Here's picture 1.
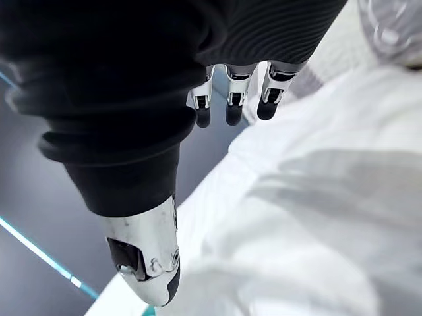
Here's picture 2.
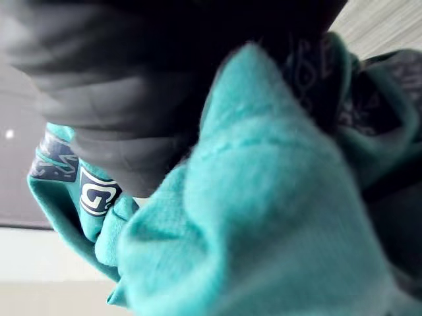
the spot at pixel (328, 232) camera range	3.8 cm
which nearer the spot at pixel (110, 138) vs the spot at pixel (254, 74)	the spot at pixel (254, 74)
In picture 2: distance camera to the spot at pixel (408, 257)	4.5 cm
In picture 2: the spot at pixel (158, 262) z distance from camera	4.5 cm
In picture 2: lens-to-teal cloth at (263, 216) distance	3.7 cm
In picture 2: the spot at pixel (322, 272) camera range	3.7 cm
